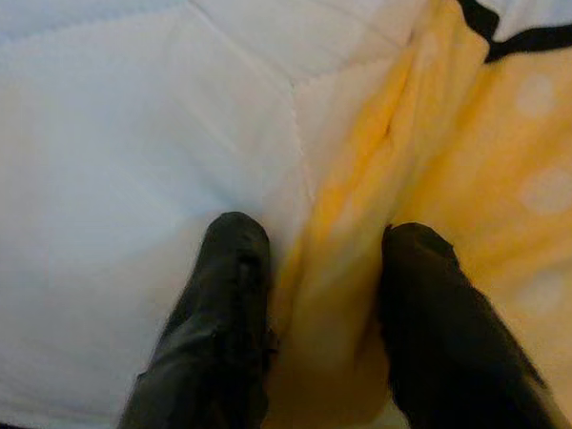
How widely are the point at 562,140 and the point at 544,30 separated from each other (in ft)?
0.090

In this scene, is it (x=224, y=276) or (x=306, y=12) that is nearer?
(x=224, y=276)

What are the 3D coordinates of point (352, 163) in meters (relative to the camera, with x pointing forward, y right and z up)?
(0.093, 0.016, 0.012)

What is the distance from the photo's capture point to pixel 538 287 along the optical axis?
97 mm

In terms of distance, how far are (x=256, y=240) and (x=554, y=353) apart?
8.0 centimetres

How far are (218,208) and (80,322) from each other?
0.044m

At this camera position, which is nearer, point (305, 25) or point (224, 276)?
point (224, 276)

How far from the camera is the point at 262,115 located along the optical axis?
98 millimetres

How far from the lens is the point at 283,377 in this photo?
86mm

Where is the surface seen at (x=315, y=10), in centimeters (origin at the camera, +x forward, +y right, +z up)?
(10.1, 0.8, 5.3)

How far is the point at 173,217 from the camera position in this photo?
97 millimetres

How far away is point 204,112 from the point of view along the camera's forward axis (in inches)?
3.84

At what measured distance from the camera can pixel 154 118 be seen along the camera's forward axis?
0.097 meters

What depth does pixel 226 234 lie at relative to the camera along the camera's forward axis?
93mm

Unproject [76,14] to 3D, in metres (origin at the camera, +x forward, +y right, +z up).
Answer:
(0.096, -0.051, 0.049)

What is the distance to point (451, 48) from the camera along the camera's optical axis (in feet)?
0.294

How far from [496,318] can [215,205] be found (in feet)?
0.214

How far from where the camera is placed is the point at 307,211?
9.5 centimetres

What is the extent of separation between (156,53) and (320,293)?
7.1 cm
